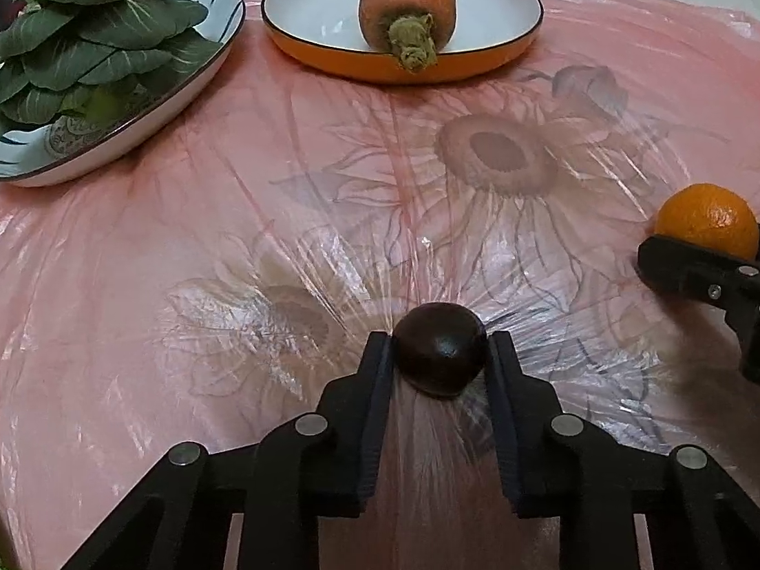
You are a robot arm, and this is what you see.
**From this vantage point, how far off is the pink plastic sheet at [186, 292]?**
116 millimetres.

**What width must the gripper clear to close on the dark round fruit?**
25 millimetres.

**Which lies at the greater depth: the orange-rimmed white plate at [308, 9] or the dark round fruit?**
The orange-rimmed white plate.

**How far would I have to move to get from the orange-rimmed white plate at [308, 9] to the dark round fruit at [438, 341] in a straight line?**
206 millimetres.

